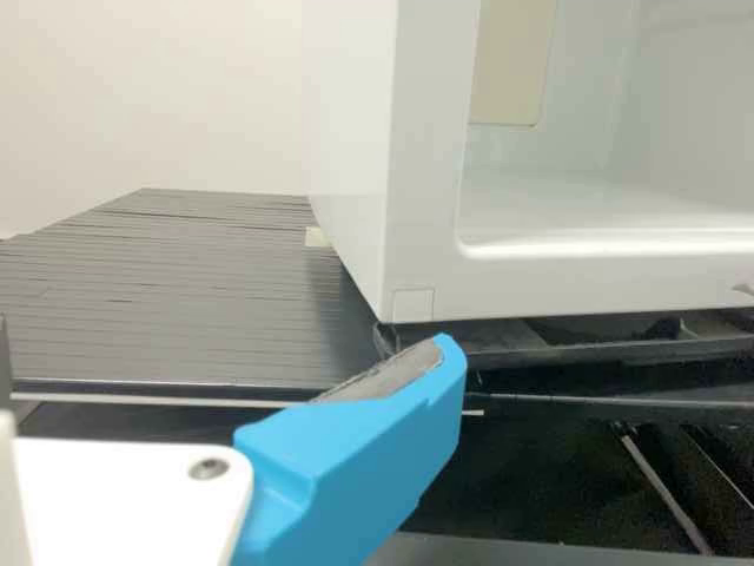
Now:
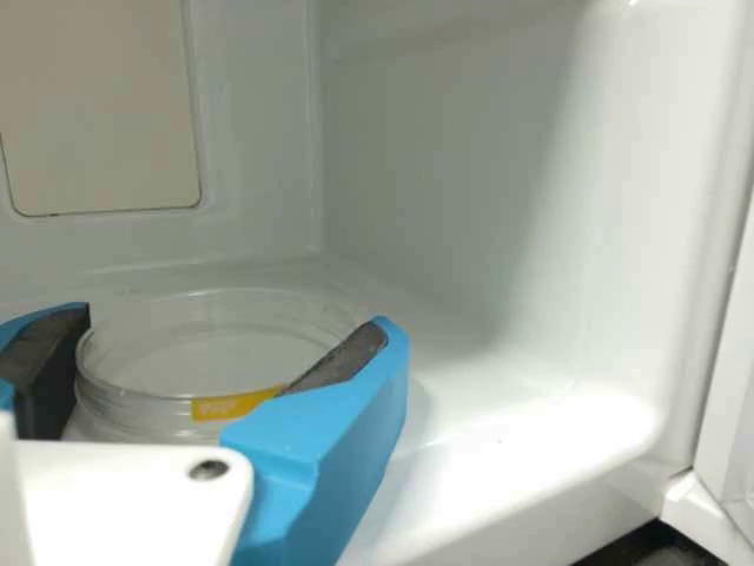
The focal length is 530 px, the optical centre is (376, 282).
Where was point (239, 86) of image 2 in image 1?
[583, 36]
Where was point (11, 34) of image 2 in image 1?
out of view
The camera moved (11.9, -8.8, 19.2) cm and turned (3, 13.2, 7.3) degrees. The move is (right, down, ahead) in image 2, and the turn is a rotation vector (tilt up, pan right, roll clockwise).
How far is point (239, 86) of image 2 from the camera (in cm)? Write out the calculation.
Match in image 1: (583, 36)
Lens distortion: small
With the camera's turn undone = (583, 36) rotated by (-3, -13.2, -7.3) degrees = (421, 66)
Disparity in x = 421 - 239 = 182 px
Pixels from centre = 421 - 376 = 45 px
Depth = (focal length * move right - pixels from centre * move ahead) / disparity = (530 * 11.9 - 45 * 19.2) / 182 = (6307 - 864) / 182 = 5443 / 182 = 29.9 cm
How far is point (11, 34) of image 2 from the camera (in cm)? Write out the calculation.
Match in image 1: out of view, so can't triangulate
Estimated depth ~ 25.8 cm
